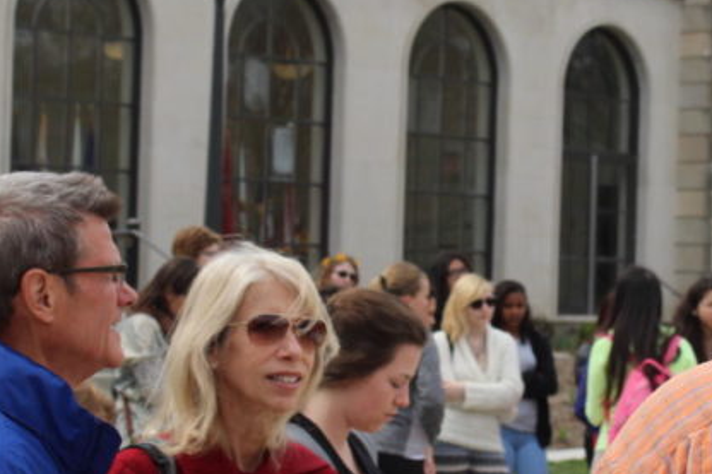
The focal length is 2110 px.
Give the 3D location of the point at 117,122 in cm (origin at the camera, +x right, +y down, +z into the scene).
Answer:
(-269, -130, 2401)

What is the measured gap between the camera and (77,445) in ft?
11.2

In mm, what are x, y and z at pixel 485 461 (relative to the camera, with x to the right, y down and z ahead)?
(676, 1175, 10999)

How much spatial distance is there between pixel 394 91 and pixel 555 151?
10.3 ft

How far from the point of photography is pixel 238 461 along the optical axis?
4200mm

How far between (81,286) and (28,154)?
65.0 feet

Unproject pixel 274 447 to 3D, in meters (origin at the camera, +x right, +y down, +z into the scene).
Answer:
(-0.16, 0.43, 4.29)

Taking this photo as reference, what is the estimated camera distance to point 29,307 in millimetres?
3529

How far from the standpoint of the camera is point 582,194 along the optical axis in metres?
29.9

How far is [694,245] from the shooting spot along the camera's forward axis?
30.5 meters

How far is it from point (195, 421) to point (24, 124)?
1932cm

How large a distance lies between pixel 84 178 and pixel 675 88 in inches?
1083

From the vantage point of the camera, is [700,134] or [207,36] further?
[700,134]

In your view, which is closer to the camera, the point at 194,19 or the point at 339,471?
the point at 339,471

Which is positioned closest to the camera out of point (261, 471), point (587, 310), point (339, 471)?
point (261, 471)

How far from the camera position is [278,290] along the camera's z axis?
4.45 meters

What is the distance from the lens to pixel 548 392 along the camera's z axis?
39.2ft

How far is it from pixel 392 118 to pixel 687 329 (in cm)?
1626

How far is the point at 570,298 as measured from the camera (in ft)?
97.4

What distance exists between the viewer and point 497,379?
36.1 ft

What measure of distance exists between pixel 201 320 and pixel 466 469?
686 cm

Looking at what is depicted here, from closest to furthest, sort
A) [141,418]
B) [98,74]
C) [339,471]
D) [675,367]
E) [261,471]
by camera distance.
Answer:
[261,471]
[339,471]
[141,418]
[675,367]
[98,74]

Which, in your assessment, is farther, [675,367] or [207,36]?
[207,36]
